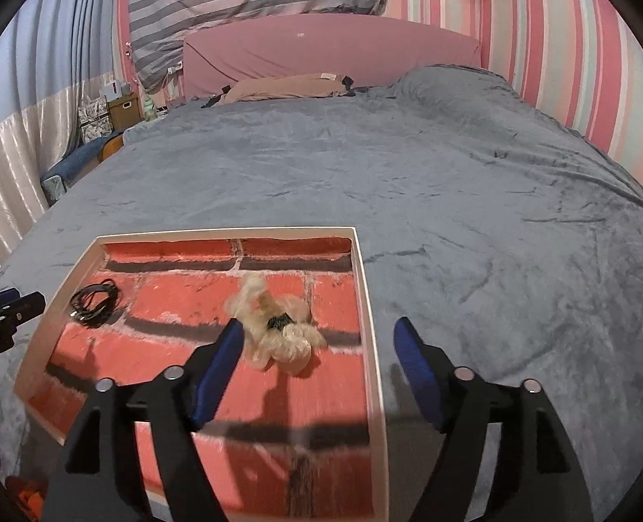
greater camera distance (point (378, 181), point (220, 160)) ... Point (220, 160)
Distance (point (492, 124), point (229, 91)) ... 134.8 cm
foreground pick, point (375, 314) vs point (492, 124) ... Point (375, 314)
